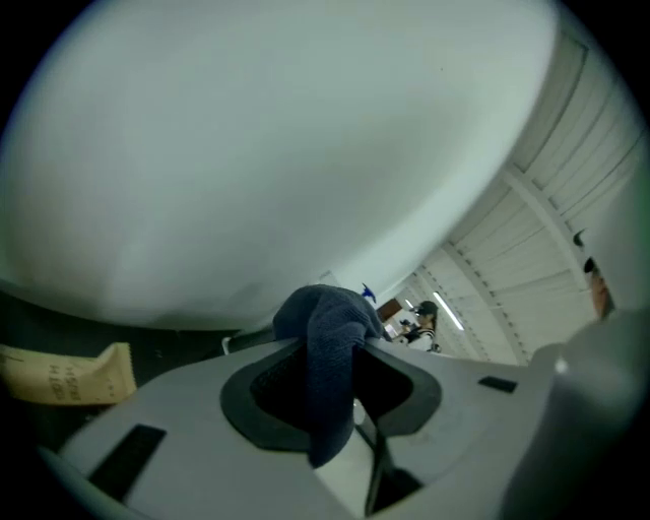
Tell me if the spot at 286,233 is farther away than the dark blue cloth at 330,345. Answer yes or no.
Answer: yes
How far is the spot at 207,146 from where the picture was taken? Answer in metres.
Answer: about 0.055 metres
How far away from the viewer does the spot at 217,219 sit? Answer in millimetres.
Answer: about 93 millimetres
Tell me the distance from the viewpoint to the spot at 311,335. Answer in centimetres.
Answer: about 8.8 centimetres
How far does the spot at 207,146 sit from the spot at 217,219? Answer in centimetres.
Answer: about 5.1 centimetres
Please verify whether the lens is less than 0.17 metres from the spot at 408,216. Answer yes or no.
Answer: no
